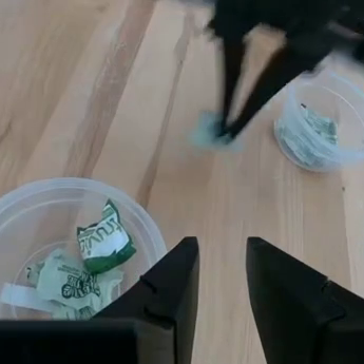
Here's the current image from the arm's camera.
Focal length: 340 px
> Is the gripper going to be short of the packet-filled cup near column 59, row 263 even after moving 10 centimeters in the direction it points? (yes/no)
no
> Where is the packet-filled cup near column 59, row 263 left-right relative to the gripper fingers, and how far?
left: 8.8 centimeters
